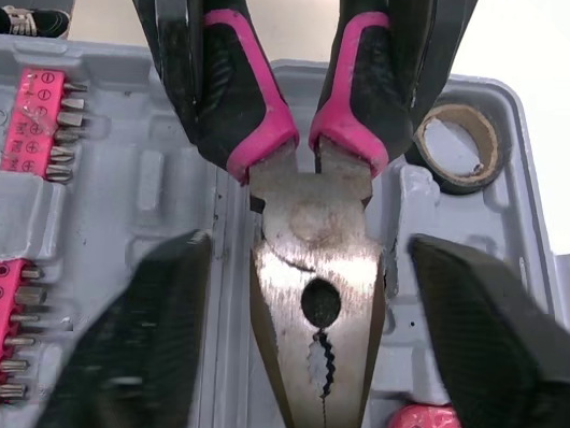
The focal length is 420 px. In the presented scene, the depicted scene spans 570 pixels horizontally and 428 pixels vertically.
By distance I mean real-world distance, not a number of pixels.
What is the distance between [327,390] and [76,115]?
0.147 metres

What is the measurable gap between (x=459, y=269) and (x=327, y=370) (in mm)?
33

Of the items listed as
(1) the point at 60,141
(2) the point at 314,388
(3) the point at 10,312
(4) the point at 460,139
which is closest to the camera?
(2) the point at 314,388

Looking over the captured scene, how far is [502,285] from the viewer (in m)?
0.075

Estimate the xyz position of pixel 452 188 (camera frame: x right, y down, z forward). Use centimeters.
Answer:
(7.0, -1.0, 17.5)

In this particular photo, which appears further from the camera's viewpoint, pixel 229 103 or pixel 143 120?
pixel 143 120

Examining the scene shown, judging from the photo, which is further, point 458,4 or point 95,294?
point 95,294

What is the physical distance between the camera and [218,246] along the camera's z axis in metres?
0.148

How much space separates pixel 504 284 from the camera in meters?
0.075

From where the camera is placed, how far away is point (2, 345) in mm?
135

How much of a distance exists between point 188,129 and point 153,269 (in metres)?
0.031

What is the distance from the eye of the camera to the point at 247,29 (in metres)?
0.093

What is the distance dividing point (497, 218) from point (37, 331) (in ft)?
0.607

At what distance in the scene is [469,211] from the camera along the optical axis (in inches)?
7.00

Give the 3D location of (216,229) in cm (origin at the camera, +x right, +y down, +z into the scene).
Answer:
(-2.4, 0.6, 14.9)

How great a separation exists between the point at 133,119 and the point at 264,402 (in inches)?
4.86

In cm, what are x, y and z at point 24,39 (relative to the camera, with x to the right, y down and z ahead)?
(-10.3, -6.9, 16.3)

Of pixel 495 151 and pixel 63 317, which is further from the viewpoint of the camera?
pixel 495 151

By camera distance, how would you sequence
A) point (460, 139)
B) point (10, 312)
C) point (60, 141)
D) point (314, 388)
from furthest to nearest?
1. point (460, 139)
2. point (60, 141)
3. point (10, 312)
4. point (314, 388)

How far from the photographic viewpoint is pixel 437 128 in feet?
0.608

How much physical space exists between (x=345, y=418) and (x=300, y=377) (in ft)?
0.036

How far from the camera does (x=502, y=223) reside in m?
0.177

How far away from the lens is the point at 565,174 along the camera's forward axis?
0.201 m
